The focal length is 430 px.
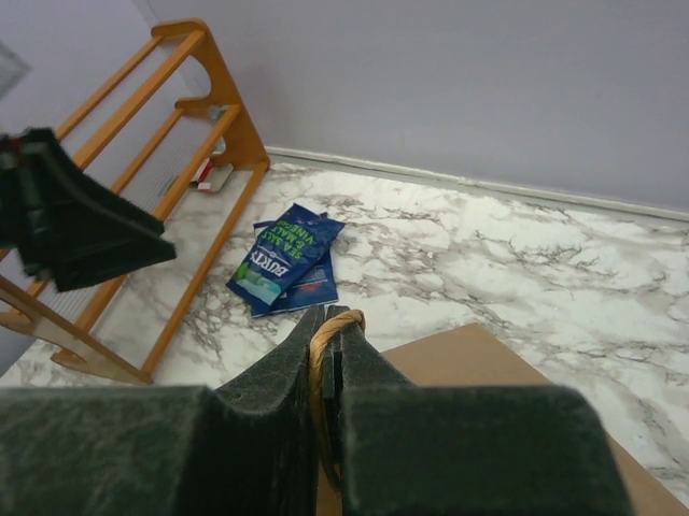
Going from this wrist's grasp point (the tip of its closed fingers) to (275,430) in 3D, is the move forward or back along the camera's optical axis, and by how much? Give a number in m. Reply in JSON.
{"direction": "back", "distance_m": 0.104}

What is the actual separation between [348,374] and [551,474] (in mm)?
56

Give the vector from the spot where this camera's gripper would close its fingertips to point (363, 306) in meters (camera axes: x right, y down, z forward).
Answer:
(0.032, 0.050, 0.472)

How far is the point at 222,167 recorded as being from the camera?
2.918ft

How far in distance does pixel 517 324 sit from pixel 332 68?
0.494 meters

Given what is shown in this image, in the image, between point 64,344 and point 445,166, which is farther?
point 445,166

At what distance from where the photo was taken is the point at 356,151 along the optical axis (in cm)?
82.1

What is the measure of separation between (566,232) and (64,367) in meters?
0.818

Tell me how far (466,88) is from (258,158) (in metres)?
0.434

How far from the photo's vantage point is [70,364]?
0.649m

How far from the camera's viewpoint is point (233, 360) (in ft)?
2.024

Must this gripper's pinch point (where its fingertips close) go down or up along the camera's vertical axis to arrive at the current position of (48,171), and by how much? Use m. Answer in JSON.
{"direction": "up", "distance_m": 0.076}

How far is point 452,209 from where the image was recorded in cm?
69.9

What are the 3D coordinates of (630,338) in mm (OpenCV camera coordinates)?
(340, 94, 502)

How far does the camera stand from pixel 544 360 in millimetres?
510

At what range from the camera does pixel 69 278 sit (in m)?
0.295

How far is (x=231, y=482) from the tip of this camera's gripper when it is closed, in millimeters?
113

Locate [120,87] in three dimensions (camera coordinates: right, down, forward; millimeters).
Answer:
(-333, -254, 617)

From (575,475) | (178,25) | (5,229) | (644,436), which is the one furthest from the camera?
(178,25)

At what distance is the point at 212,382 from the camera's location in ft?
1.976

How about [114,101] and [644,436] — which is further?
[114,101]

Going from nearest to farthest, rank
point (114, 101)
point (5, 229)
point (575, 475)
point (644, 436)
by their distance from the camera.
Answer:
point (575, 475) < point (5, 229) < point (644, 436) < point (114, 101)

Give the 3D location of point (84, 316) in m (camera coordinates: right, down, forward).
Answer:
(-0.321, 0.069, 0.515)

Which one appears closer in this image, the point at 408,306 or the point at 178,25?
the point at 408,306

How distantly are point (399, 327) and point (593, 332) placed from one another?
0.790 ft

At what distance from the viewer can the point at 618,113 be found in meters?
0.539

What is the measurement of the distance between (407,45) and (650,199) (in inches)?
16.40
